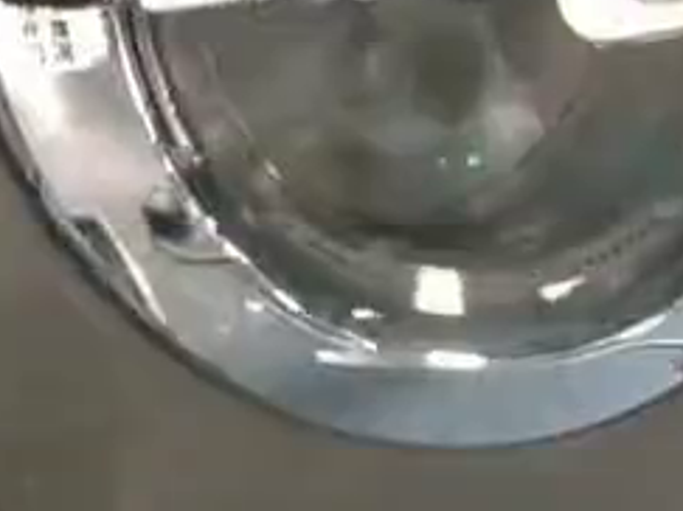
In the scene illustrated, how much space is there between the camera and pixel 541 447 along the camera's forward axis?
0.623 meters

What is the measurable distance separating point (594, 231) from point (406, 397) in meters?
0.169

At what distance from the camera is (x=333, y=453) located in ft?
1.976

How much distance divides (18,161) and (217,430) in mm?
186

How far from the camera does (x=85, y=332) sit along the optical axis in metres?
0.564

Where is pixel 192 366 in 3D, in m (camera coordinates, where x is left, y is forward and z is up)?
(0.083, 0.569, -0.066)

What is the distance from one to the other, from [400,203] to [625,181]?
15.2 centimetres

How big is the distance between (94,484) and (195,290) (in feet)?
0.463

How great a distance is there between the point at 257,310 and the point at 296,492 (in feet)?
0.429

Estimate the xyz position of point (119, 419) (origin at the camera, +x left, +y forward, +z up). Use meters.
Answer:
(0.126, 0.581, -0.098)

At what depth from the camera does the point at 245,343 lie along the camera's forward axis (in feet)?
1.843

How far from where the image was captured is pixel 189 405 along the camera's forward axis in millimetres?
583

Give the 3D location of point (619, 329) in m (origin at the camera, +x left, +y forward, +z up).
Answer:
(-0.185, 0.597, -0.049)

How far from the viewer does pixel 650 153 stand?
60.0 cm

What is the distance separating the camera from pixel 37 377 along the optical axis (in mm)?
569

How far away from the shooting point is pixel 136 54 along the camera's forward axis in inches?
20.46

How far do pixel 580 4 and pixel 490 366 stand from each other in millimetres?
293

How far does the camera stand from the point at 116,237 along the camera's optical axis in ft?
1.769
